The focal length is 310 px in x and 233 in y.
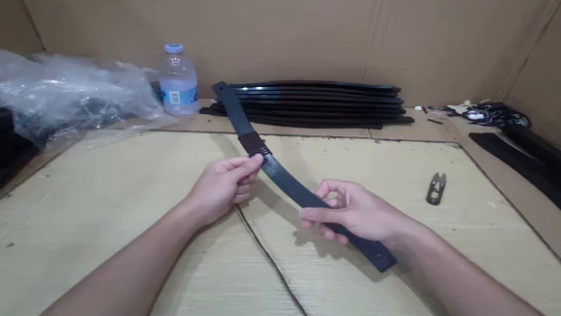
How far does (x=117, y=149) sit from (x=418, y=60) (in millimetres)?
660

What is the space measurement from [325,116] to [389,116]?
0.152 meters

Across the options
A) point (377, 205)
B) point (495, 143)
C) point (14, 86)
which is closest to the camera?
point (377, 205)

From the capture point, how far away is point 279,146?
591mm

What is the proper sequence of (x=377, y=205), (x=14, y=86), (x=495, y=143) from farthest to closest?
1. (x=495, y=143)
2. (x=14, y=86)
3. (x=377, y=205)

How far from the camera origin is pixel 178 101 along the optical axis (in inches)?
25.13

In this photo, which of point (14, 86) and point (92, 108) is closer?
point (14, 86)

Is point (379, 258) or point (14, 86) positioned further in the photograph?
point (14, 86)

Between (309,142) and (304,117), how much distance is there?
0.272 ft

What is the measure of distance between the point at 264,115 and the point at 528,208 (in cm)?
49.0

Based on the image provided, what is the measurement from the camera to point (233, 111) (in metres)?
0.452

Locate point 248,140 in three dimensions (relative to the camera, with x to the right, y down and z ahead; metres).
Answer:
(-0.045, -0.034, 0.439)

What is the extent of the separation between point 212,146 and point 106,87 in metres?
0.225

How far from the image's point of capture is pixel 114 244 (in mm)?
419

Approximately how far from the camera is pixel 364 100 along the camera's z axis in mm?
645

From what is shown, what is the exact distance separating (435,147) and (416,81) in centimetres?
23.5

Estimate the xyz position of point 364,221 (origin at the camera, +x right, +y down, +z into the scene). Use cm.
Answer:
(9.0, 8.5, 34.3)

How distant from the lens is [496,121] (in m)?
0.655

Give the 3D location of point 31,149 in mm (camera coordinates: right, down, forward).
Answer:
(-410, -24, 548)

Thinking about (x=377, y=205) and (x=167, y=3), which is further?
(x=167, y=3)

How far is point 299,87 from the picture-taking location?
62.7cm

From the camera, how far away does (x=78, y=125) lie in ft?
1.970

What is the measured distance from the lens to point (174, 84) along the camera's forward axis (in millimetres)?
613
